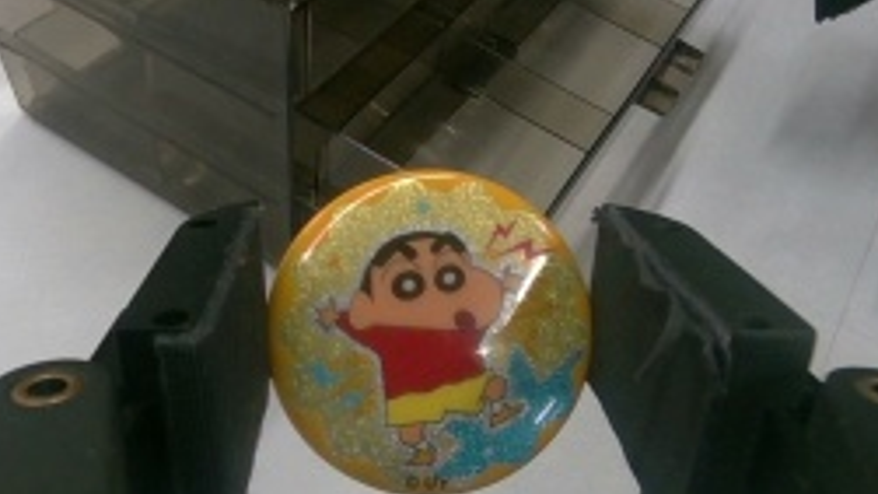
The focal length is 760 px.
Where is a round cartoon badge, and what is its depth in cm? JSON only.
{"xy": [432, 292], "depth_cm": 9.0}
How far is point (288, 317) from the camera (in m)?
0.09
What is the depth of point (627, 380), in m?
0.09
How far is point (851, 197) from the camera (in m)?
0.30
